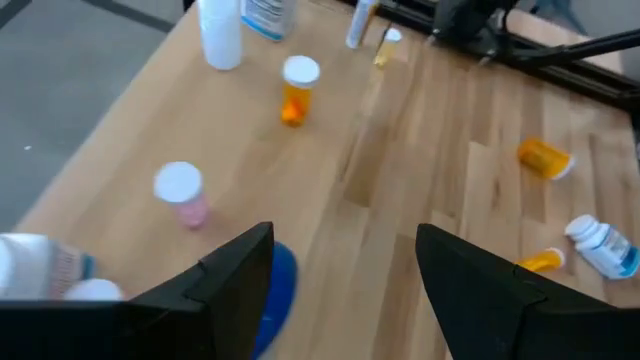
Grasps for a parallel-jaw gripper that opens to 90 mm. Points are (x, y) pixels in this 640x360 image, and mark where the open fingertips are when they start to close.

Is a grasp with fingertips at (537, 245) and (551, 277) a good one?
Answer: Yes

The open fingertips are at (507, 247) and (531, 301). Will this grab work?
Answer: No

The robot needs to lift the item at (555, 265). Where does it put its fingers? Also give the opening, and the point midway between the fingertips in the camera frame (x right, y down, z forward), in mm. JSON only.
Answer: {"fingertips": [[528, 238], [557, 288]], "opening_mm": 73, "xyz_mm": [306, 112, 446]}

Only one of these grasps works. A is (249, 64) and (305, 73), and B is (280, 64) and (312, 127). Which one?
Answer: B

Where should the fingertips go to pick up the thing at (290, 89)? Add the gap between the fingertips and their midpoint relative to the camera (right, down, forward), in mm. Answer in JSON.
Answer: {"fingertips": [[269, 88], [325, 99]], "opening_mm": 47, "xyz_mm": [-20, -73, 269]}

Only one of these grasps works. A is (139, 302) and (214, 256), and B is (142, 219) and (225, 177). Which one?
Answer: B

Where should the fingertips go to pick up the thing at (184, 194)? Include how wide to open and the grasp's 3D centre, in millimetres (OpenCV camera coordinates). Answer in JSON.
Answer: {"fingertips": [[151, 217], [221, 184]], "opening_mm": 48, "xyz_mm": [-90, 12, 217]}

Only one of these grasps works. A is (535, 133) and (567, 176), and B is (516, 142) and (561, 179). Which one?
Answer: B

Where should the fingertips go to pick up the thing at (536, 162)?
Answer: [[523, 138], [555, 182]]

